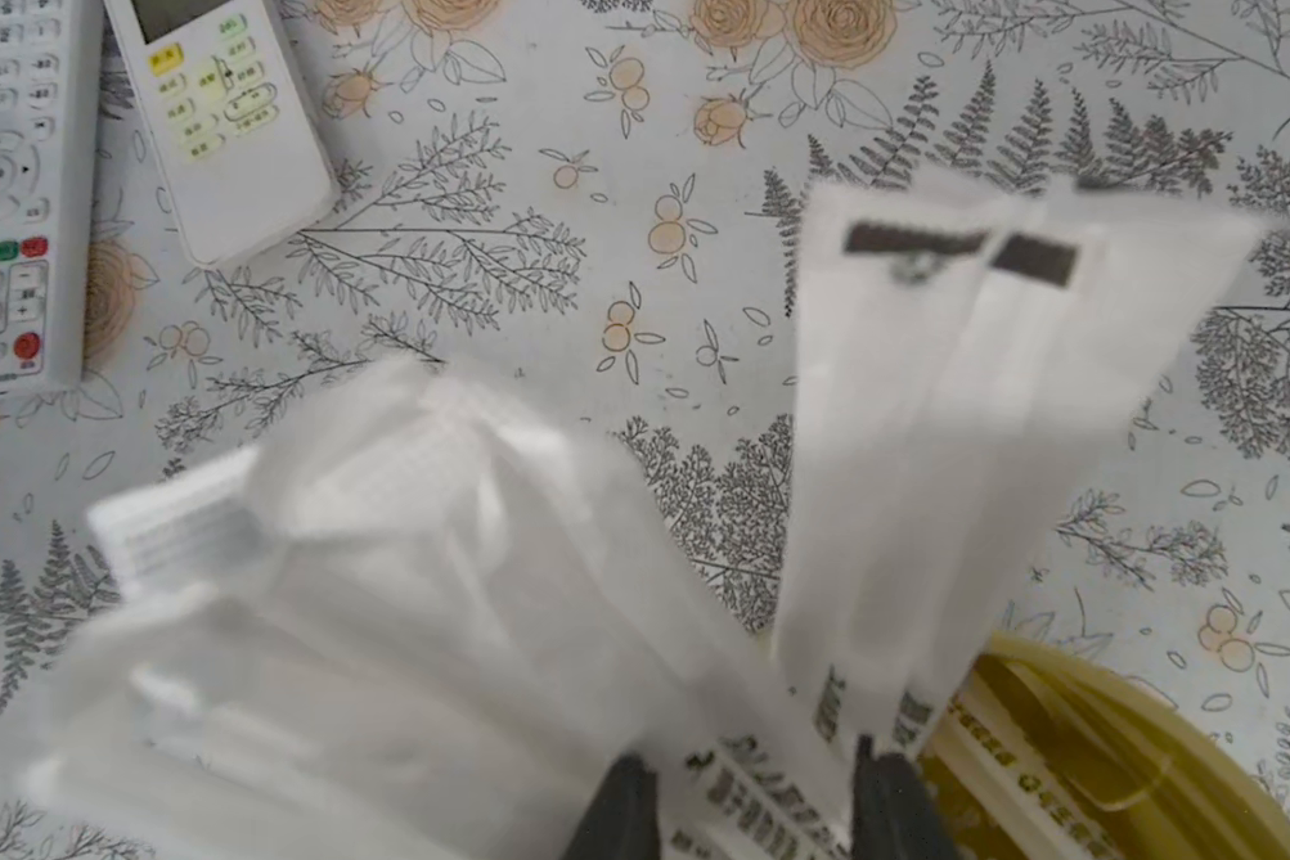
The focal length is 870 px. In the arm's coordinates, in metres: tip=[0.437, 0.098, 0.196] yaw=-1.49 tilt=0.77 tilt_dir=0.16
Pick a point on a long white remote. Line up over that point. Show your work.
Long white remote: pixel (9, 287)
Going straight down, the gripper lands at: (803, 675)
Error right in the picture ~ -0.269 m
Error up in the picture ~ 0.112 m
Picture right, in the arm's axes = (cos(yaw), sin(yaw)) = (cos(-1.49), sin(-1.49)) = (0.081, -0.997)
Picture up, in the arm's axes = (-sin(yaw), cos(yaw)) = (0.997, 0.081)
Move = error right * picture right + error up * picture up = -0.269 * (0.081, -0.997) + 0.112 * (0.997, 0.081) = (0.090, 0.277) m
Target = tip + move = (0.437, 0.098) + (0.090, 0.277) = (0.527, 0.375) m
Distance to move = sqrt(0.090**2 + 0.277**2) = 0.291 m
Lined up already (within 0.02 m)? 0.291 >= 0.02, so no
